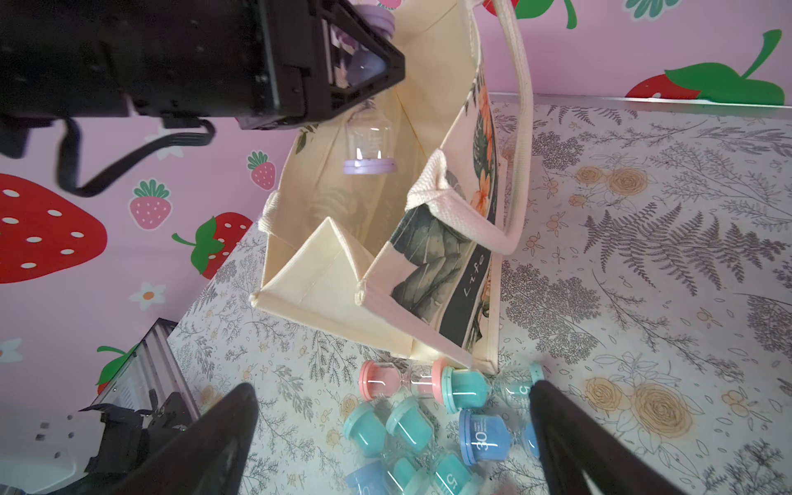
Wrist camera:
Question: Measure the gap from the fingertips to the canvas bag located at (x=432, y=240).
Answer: 9.9 centimetres

